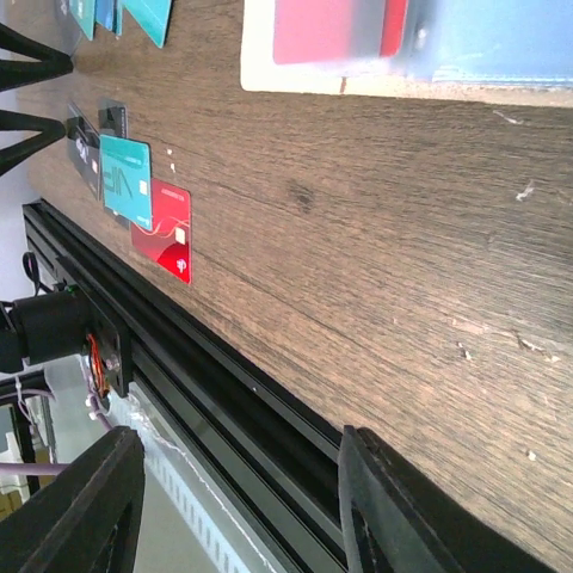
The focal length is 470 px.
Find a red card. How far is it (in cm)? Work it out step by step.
Location: (166, 244)
Opposite edges: (161, 180), (161, 265)
Span in the image = 265 - 180 = 85 px
Real span ≈ 5.3 cm
Distance from the camera = focal length × real span / span in the image = 470 × 5.3 / 85 = 29.3 cm
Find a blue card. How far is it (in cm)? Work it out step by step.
Location: (125, 158)
Opposite edges: (125, 138), (127, 218)
Span in the image = √((127 - 125)² + (218 - 138)²) = 80 px
Real span ≈ 5.5 cm
Distance from the camera = focal length × real span / span in the image = 470 × 5.5 / 80 = 32.3 cm
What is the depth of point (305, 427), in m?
0.23
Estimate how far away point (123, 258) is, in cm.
35.6
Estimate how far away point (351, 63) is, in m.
0.13
